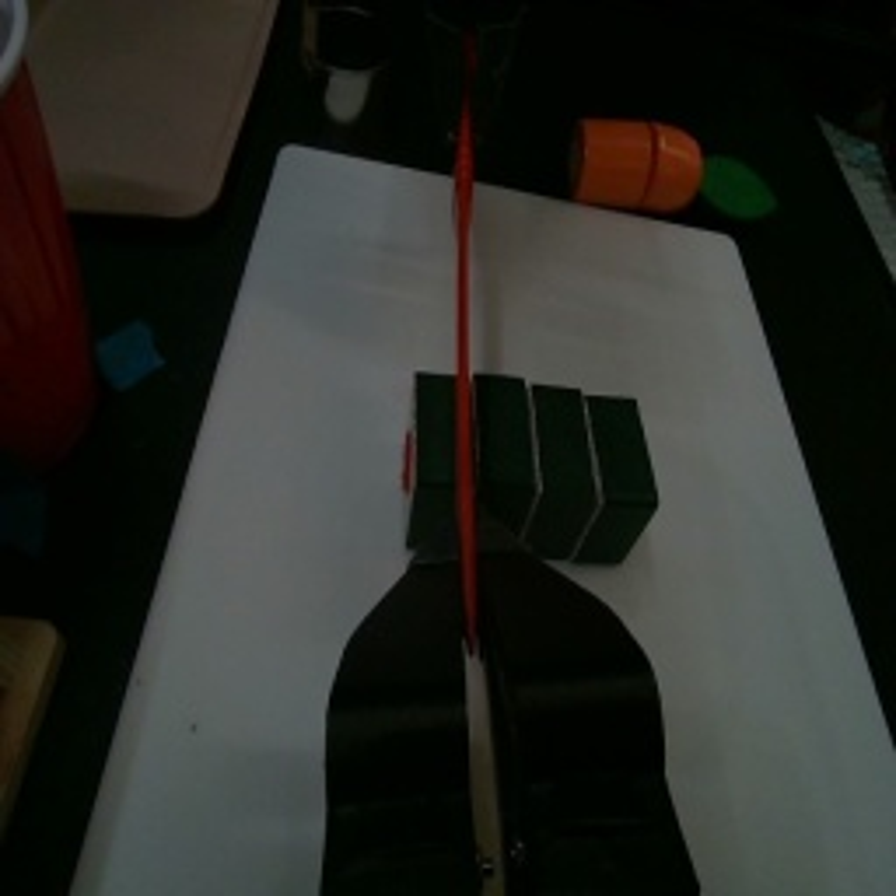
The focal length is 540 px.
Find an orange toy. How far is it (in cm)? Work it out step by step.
Position in the image: (645, 159)
Endpoints: (571, 157), (703, 174)
Size in the image = √((703 − 571)² + (174 − 157)²) = 133 px
Physical size ≈ 7.9 cm
Distance = focal length × physical size / size in the image = 540 × 7.9 / 133 = 32.1 cm
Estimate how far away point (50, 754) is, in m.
0.161
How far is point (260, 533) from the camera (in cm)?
20.0
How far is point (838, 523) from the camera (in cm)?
24.6
